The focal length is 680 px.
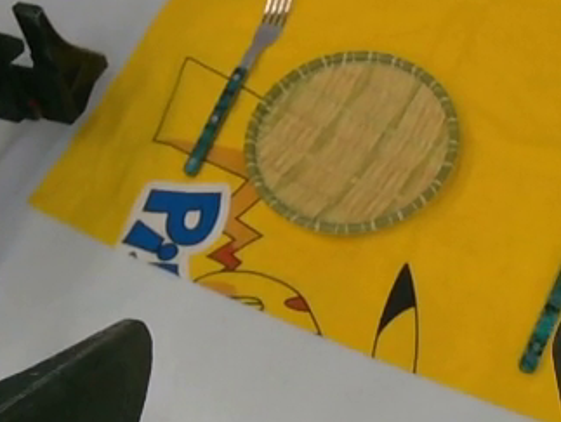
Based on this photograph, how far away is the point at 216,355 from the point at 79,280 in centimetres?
13.9

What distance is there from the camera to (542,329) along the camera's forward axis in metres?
0.470

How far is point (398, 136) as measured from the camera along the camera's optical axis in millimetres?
574

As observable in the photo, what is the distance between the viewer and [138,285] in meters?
0.567

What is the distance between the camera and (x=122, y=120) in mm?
650

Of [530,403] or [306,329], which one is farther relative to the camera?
[306,329]

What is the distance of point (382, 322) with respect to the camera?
1.656 feet

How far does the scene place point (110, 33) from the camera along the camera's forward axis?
70.9cm

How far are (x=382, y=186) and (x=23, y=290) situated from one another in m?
0.309

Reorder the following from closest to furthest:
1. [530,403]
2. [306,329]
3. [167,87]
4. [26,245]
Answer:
[530,403] → [306,329] → [26,245] → [167,87]

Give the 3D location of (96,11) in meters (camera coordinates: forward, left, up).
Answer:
(0.728, 0.185, 0.203)

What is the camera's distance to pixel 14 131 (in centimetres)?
67.3

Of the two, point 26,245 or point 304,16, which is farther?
point 304,16

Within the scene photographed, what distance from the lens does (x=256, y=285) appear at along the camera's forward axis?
1.779 ft

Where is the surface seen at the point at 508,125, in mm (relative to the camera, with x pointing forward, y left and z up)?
(560, -192, 72)

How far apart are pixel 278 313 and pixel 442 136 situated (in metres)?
0.200

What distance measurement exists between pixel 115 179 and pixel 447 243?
295 mm

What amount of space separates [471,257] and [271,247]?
0.159 m

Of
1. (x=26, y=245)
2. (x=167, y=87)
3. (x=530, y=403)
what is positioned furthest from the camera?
(x=167, y=87)

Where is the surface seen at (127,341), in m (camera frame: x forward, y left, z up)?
(0.140, 0.030, -0.026)

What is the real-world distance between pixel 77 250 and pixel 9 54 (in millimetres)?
163

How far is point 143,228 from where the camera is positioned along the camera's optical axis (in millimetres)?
591

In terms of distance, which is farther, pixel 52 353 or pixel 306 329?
pixel 52 353
